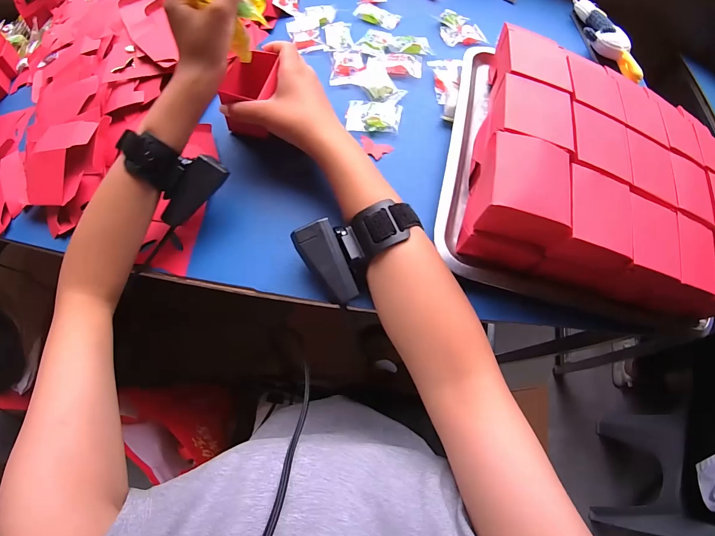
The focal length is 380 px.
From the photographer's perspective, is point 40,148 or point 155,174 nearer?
point 155,174

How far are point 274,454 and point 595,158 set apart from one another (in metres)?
0.347

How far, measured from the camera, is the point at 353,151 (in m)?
0.306

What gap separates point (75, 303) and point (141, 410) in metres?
0.780

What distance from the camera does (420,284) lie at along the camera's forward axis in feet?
0.905

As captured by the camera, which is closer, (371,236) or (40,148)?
(371,236)

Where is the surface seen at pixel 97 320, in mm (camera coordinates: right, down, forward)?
(-204, 47, 243)

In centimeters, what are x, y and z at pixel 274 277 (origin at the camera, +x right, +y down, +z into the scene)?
(-7.4, 0.9, 33.2)

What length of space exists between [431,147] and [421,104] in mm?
57

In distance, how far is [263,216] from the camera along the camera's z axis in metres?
0.353

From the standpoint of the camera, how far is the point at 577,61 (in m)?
0.298

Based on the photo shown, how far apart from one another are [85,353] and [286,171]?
0.852 ft

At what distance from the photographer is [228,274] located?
1.090 feet

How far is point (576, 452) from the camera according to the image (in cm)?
105.3

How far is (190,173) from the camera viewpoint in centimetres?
29.1

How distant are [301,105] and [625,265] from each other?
0.312 metres

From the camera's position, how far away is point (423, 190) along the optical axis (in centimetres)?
36.1

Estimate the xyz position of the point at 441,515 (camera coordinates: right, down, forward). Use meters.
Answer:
(0.056, 0.160, 0.198)

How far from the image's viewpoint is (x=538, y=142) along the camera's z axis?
0.263 m

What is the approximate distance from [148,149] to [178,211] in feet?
0.216
